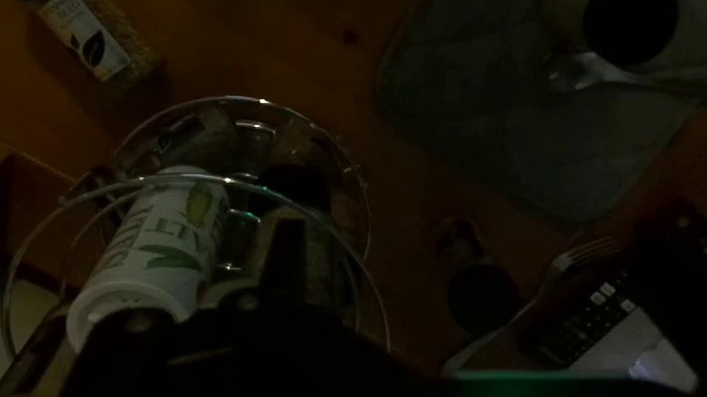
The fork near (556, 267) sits 19.0 in from the camera.
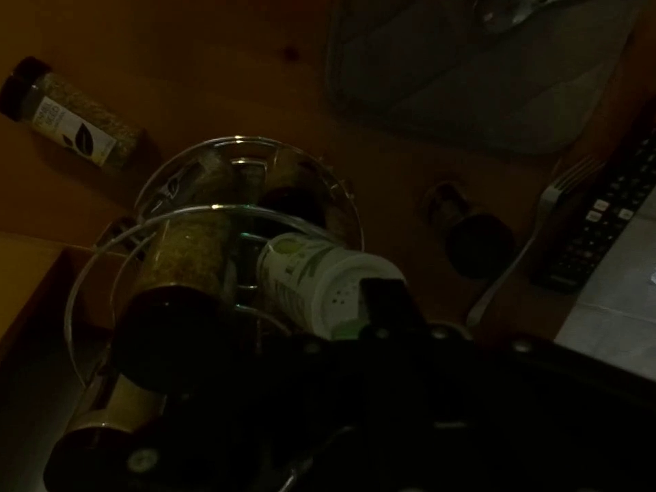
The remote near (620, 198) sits 16.3 in from the camera.
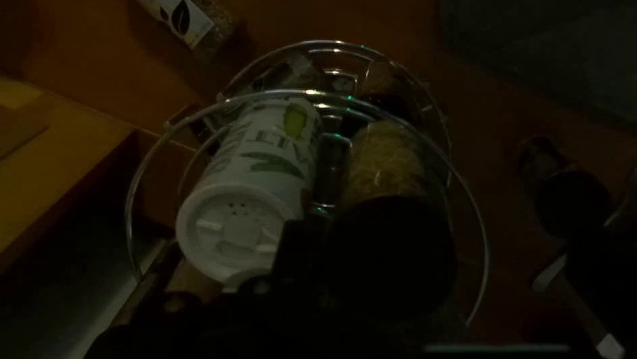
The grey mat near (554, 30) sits 13.2 in from the camera.
